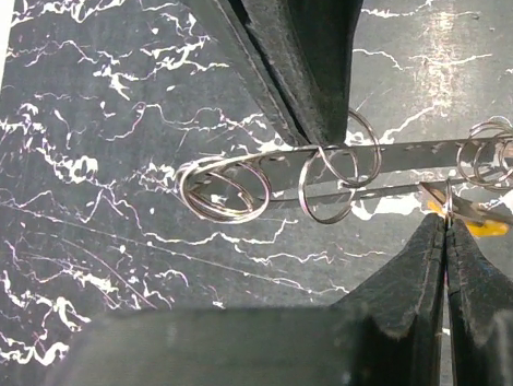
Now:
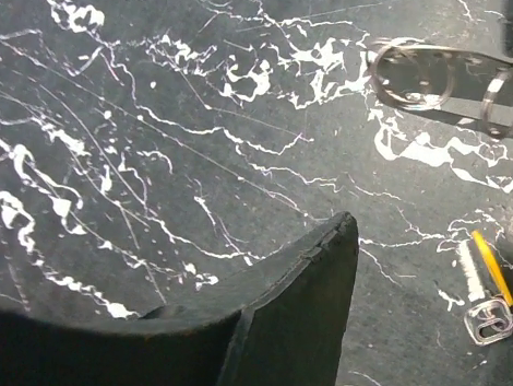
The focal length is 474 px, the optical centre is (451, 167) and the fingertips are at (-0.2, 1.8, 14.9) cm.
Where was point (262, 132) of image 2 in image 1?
[253, 227]
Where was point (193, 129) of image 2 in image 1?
[195, 241]
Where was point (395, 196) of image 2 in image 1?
[381, 251]
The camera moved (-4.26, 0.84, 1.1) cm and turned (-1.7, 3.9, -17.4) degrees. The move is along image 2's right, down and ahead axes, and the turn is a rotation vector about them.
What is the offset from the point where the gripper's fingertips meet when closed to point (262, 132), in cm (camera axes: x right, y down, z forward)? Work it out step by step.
Same point in image 1: (253, 227)
Lens distortion: small
Without the rotation = (253, 227) rotated by (1.7, -3.9, 17.4) degrees = (208, 146)
Parallax in x = 208 - 262 = -54 px
Pixels from centre = 208 - 451 = -243 px
Depth = (focal length * move right - pixels from centre * move ahead) / parallax = (474 * (-4.26) - (-243) * 1.1) / (-54) = (-2019.24 - (-267.3)) / (-54) = -1751.94 / (-54) = 32.4 cm
Right of the camera = (x - centre x) * depth / focal length = (262 - 451) * 32.4 / 474 = -12.9 cm
Down from the camera = (y - centre y) * depth / focal length = (132 - 167) * 32.4 / 474 = -2.4 cm
Offset = (right, down, depth) - fingertips = (-12.9, -2.4, 32.4) - (-0.2, 1.8, 14.9) = (-12.7, -4.2, 17.5) cm
Between the fingers? no
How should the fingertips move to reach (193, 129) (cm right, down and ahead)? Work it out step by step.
Same point in image 1: (195, 241)
Lens distortion: small
Without the rotation = (195, 241) rotated by (1.7, -3.9, 17.4) degrees = (144, 142)
Parallax in x = 144 - 193 = -49 px
Pixels from centre = 144 - 451 = -307 px
Depth = (focal length * move right - pixels from centre * move ahead) / parallax = (474 * (-4.26) - (-307) * 1.1) / (-49) = (-2019.24 - (-337.7)) / (-49) = -1681.54 / (-49) = 34.3 cm
Right of the camera ≈ -18.9 cm
Down from the camera ≈ -2.8 cm
Offset = (right, down, depth) - fingertips = (-18.9, -2.8, 34.3) - (-0.2, 1.8, 14.9) = (-18.7, -4.6, 19.4) cm
Between the fingers? no
